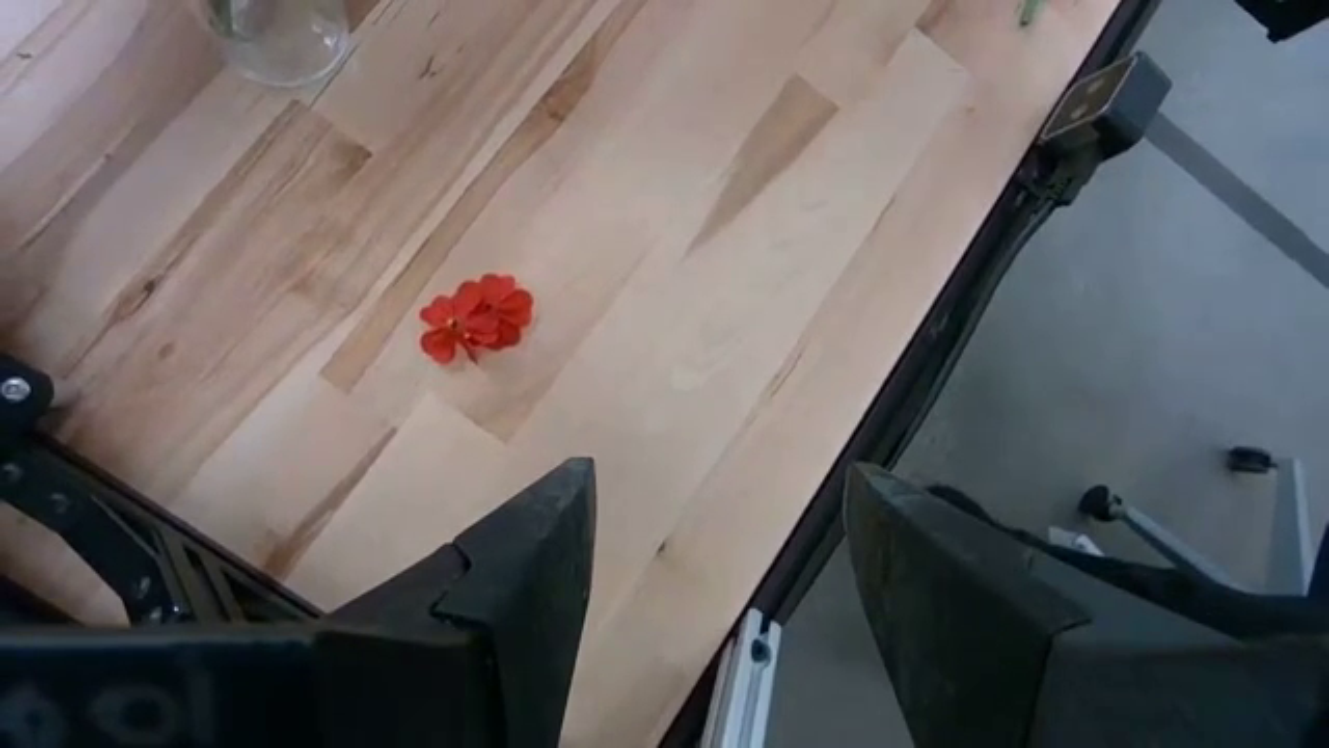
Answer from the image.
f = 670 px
Judging from the image, the stray red bloom is about five centimetres long.
